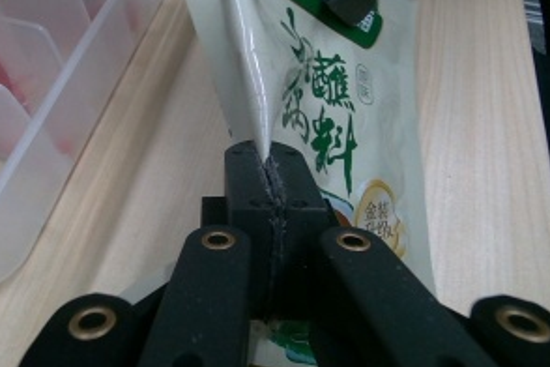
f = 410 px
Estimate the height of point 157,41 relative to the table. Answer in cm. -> approx. 0.0 centimetres
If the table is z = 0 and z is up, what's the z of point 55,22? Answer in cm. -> approx. 4.5 centimetres
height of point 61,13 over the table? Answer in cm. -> approx. 5.0 centimetres
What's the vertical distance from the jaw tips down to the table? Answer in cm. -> approx. 6.4 centimetres
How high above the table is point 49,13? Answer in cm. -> approx. 4.9 centimetres
